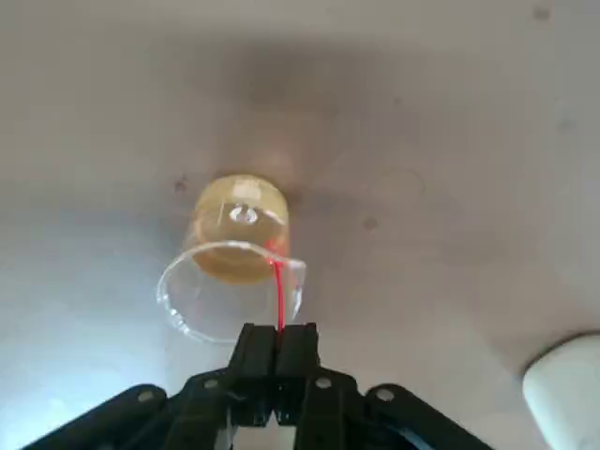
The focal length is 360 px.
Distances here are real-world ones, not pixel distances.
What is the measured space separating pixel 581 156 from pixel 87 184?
36.3 cm

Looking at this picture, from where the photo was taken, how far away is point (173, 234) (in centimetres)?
28.7

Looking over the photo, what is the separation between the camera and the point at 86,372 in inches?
14.71

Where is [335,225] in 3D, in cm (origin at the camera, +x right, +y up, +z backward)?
(2.6, 0.3, -28.9)

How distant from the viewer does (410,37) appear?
21.8 centimetres

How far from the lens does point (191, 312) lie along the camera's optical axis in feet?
0.719

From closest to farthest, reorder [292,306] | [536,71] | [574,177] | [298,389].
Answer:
[298,389] → [292,306] → [536,71] → [574,177]

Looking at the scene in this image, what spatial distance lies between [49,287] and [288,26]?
0.287 meters

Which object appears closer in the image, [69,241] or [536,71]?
[536,71]

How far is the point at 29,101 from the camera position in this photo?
0.228 meters

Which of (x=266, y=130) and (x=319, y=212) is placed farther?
(x=319, y=212)

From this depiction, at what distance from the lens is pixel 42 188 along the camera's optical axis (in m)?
0.260

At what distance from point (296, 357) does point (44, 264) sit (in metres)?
0.279

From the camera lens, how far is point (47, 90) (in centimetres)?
22.5

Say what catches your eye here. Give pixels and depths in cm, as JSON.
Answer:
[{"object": "measuring cup", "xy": [238, 272], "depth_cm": 25.8}, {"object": "orange solution", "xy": [242, 238], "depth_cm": 19.9}]

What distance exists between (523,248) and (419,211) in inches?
4.20

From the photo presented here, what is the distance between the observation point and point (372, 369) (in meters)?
0.392

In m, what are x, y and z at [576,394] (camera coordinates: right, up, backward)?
(0.262, -0.159, -0.346)
